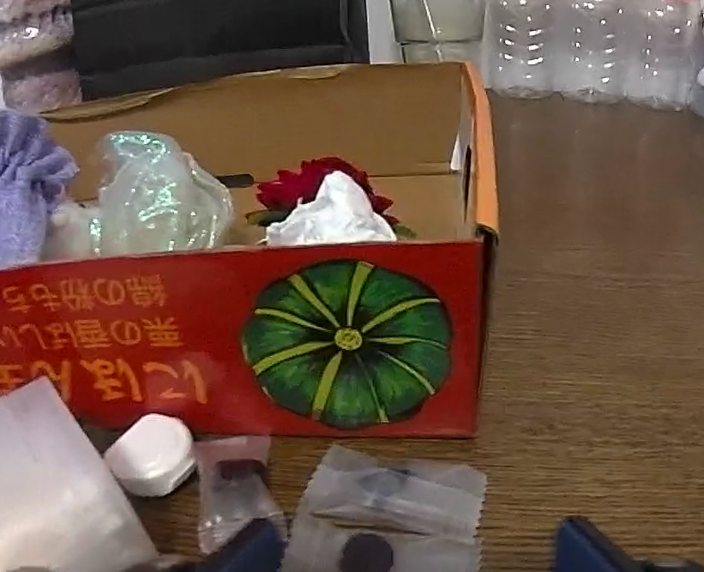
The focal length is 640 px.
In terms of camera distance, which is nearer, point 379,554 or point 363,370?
point 379,554

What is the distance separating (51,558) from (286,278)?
3.66 inches

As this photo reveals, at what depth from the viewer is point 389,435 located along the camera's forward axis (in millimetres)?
194

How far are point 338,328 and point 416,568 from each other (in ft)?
0.221

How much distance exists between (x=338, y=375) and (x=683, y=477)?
4.35 inches

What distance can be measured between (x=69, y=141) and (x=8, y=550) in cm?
33.5

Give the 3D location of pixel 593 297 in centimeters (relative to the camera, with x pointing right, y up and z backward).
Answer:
(10.2, -0.3, -25.8)

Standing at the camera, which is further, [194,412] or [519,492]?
[194,412]

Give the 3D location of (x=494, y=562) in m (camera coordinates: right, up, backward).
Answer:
(0.037, -0.073, -0.155)

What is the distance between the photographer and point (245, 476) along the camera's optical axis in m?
0.176

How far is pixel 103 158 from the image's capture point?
271 millimetres

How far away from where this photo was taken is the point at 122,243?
0.262 meters

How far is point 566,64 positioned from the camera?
1.749ft

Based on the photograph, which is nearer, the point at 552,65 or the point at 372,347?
the point at 372,347

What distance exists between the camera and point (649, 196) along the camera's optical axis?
34.8 centimetres

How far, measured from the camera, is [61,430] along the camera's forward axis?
153 mm

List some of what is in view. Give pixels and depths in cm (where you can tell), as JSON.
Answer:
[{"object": "small clear packet", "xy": [234, 483]}, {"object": "white case", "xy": [153, 453], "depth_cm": 18.6}, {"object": "clear sachet", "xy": [380, 541]}]

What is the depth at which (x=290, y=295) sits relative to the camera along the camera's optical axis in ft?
0.556
